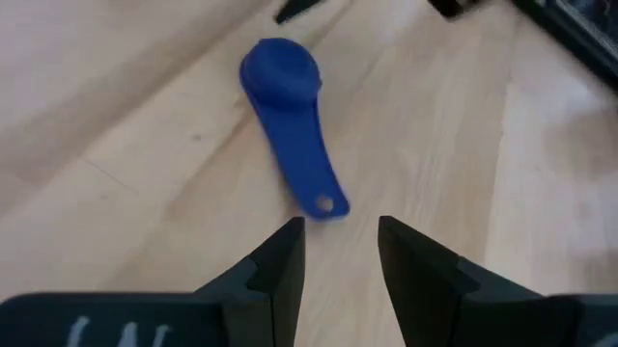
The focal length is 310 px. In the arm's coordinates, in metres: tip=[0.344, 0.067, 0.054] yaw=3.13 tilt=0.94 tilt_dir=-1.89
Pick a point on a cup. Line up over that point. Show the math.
Cup: pixel (290, 165)
Going straight down, the gripper lands at: (283, 267)
Gap right in the picture ≈ -0.002 m
Gap up in the picture ≈ 0.055 m
Picture right, in the arm's axes = (cos(yaw), sin(yaw)) = (cos(3.13), sin(3.13)) = (-1.000, 0.012)
Picture up, in the arm's axes = (-sin(yaw), cos(yaw)) = (-0.012, -1.000)
Move = gap right × picture right + gap up × picture up = -0.002 × (-1.000, 0.012) + 0.055 × (-0.012, -1.000) = (0.001, -0.055) m
Goal = tip + move = (0.344, 0.067) + (0.001, -0.055) = (0.345, 0.012) m
Distance to move = √(0.001² + (-0.055)²) = 0.055 m
Lined up before the move (within 0.02 m)? 0.055 ≥ 0.02, so no
